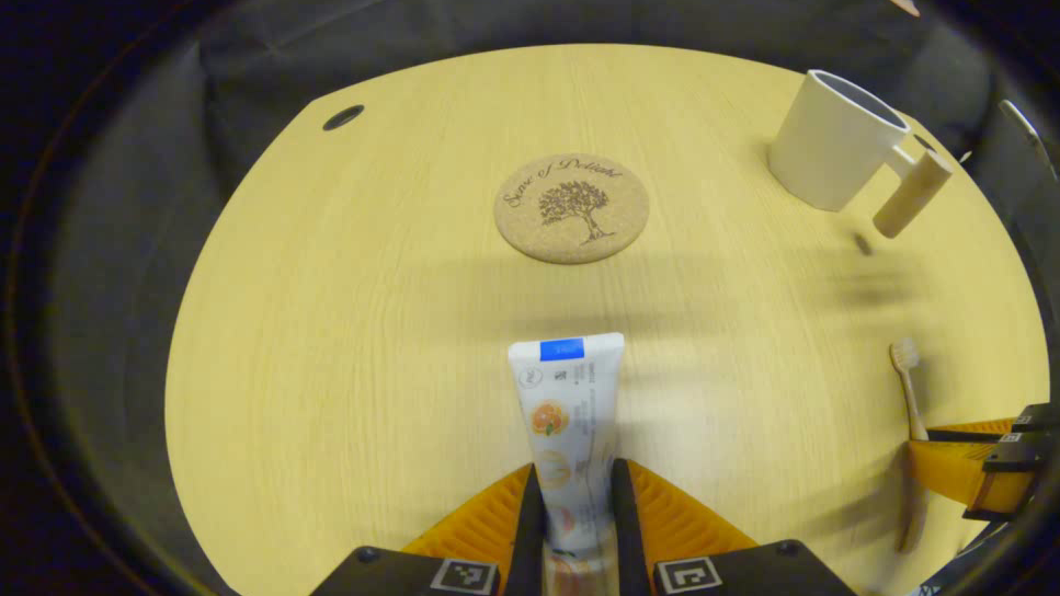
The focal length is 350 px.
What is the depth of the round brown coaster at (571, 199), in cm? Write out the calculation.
True size ≈ 8.9 cm
Opposite edges: (494, 208), (648, 208)
Size in the image = 648 - 494 = 154 px
Depth = focal length * true size / size in the image = 350 * 8.9 / 154 = 20.2 cm
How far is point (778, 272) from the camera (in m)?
0.179
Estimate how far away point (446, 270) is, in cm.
17.9
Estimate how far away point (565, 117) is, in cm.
23.9
